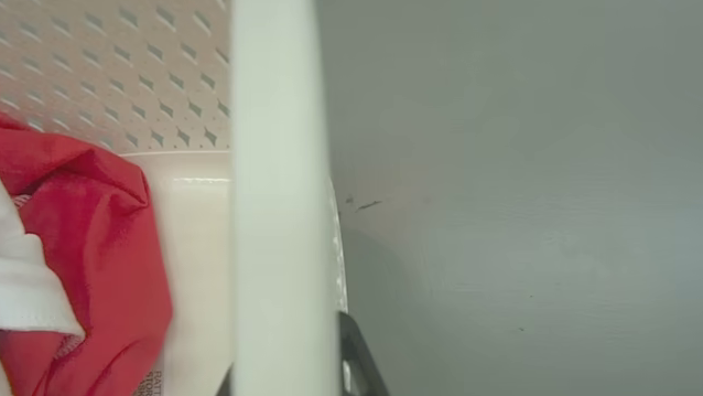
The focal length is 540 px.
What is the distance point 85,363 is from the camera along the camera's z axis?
191mm

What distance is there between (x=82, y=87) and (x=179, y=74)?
0.035 m

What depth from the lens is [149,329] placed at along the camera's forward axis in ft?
0.677

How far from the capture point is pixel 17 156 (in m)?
0.195

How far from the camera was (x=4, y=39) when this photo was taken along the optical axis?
17.8 centimetres

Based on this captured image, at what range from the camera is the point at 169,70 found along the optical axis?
7.57 inches

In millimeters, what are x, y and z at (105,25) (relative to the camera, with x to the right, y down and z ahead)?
(-75, -52, 175)

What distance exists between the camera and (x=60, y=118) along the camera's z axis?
20.7cm

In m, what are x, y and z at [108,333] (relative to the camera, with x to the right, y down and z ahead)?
(-0.093, 0.051, 0.197)

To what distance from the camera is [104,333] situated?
19.6cm

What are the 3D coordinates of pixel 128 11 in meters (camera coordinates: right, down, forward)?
(-0.066, -0.054, 0.171)

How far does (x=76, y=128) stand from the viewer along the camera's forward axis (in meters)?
0.214

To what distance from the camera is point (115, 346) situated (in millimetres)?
196
